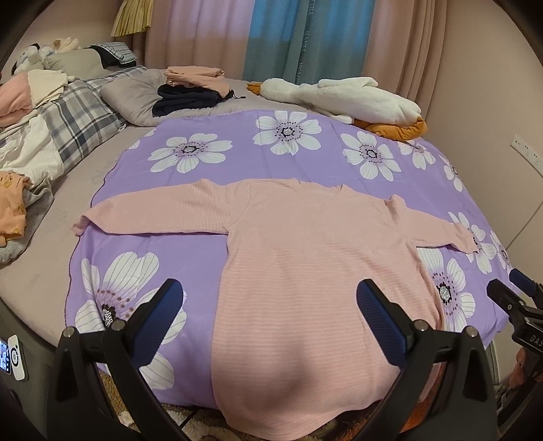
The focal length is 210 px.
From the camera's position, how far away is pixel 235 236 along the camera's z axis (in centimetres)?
32.9

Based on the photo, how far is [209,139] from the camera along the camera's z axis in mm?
603

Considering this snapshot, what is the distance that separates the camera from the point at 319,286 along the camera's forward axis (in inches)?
11.06

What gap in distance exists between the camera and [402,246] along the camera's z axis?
358 millimetres

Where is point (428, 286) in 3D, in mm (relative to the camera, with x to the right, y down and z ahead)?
(285, 118, 288)

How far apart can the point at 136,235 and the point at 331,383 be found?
1.203 feet

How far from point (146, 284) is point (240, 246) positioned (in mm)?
154

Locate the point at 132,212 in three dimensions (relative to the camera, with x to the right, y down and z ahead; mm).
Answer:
(-268, -18, 333)

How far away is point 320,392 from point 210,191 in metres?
0.383

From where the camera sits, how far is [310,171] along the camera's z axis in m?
0.529

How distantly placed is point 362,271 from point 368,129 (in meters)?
0.701

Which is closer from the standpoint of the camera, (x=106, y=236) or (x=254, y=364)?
(x=254, y=364)

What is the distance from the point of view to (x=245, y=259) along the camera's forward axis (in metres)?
0.301

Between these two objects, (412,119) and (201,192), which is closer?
(201,192)

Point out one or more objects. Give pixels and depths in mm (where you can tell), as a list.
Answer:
- white plush goose (343, 98): 684 mm
- purple flowered sheet (176, 251): 295 mm
- wall (492, 102)

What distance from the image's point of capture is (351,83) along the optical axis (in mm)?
646

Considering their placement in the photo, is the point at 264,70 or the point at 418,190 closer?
the point at 418,190

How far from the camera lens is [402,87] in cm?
113.4
